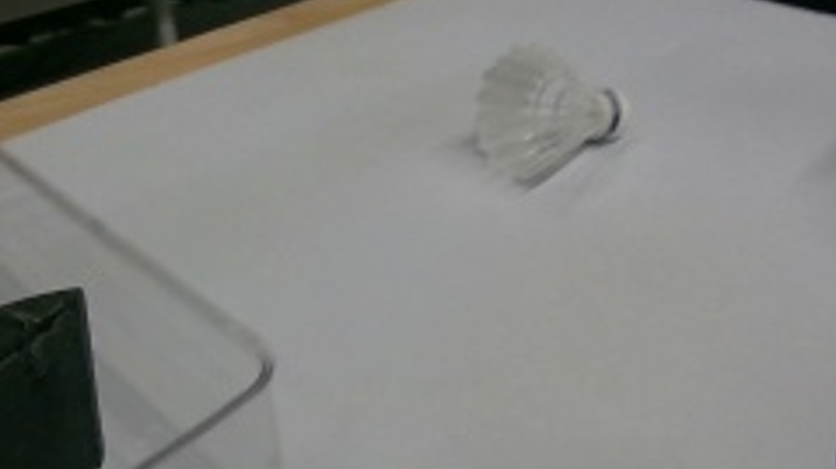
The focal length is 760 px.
How wide is the white plastic shuttlecock at (543,113) from the gripper's point of view? Report lengths in centimeters. A rough figure will do. Number only.
6
